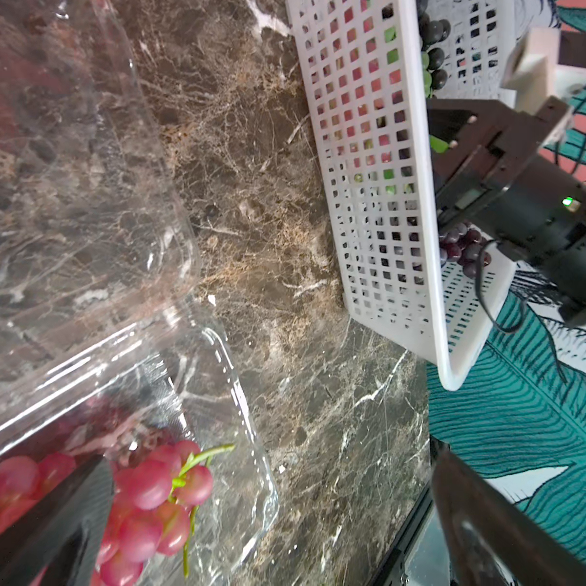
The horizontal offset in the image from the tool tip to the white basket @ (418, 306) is 0.108 metres right.
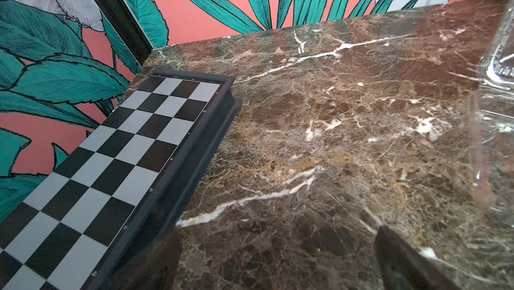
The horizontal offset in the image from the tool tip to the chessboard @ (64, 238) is 0.158 metres left.
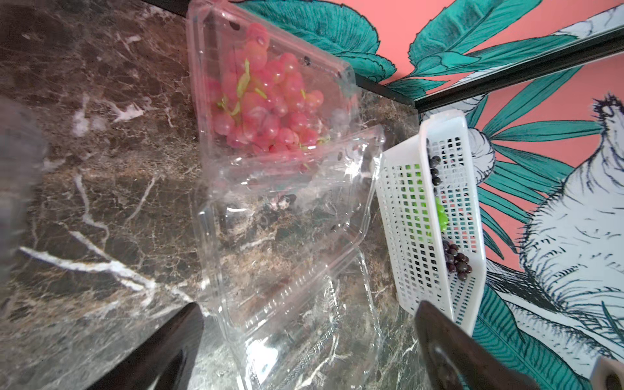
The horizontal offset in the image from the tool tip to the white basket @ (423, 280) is 0.186 metres right.
